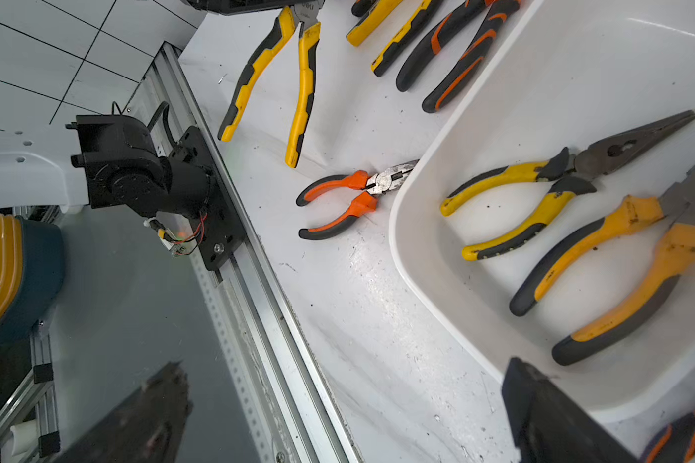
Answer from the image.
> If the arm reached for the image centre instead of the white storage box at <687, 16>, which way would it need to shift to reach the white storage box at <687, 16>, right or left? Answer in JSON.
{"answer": "right"}
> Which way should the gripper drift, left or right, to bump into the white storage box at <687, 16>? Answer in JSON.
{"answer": "right"}
